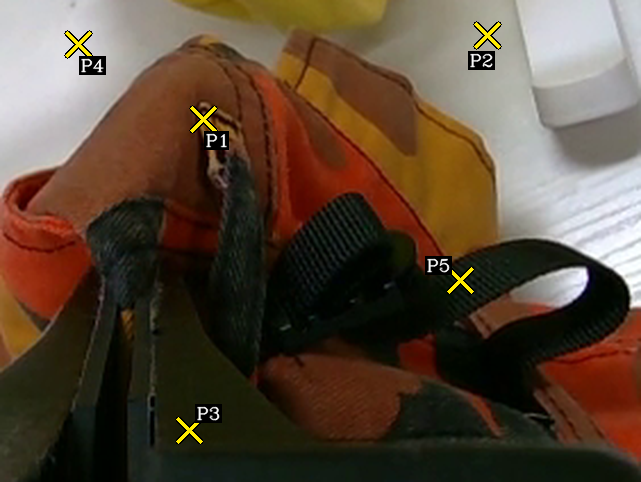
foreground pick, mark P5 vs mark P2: mark P5
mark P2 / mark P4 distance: 21 cm
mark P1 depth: 15 cm
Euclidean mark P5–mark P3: 11 cm
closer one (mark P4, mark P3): mark P3
